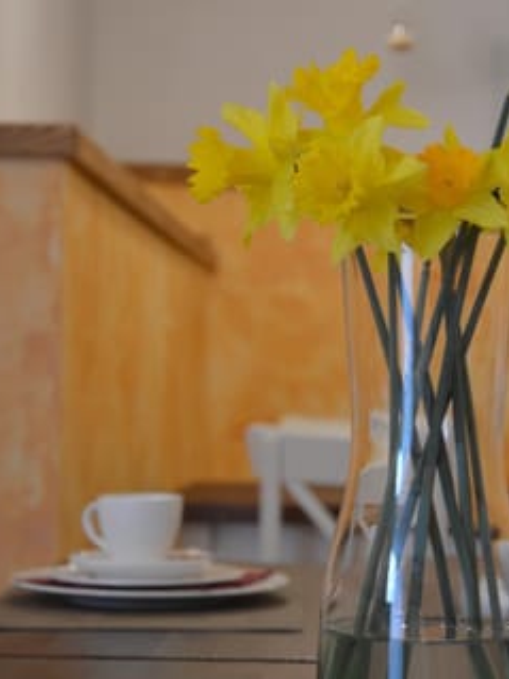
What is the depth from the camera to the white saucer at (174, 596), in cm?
193.5
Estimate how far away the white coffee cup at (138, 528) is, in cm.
205.1
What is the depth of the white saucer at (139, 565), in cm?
199.4
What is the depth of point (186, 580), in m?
1.985
